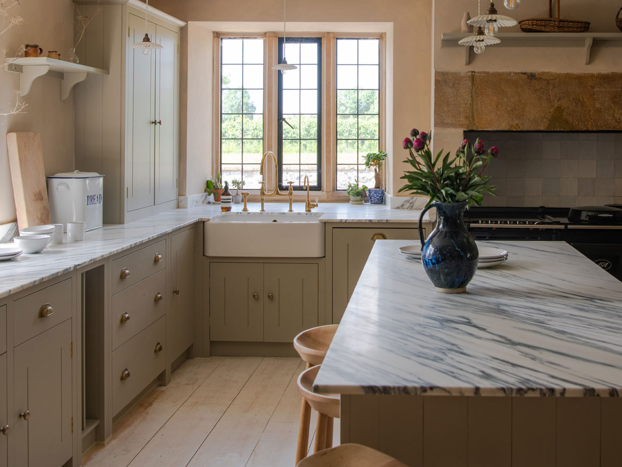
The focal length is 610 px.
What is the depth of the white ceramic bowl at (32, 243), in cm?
273.4
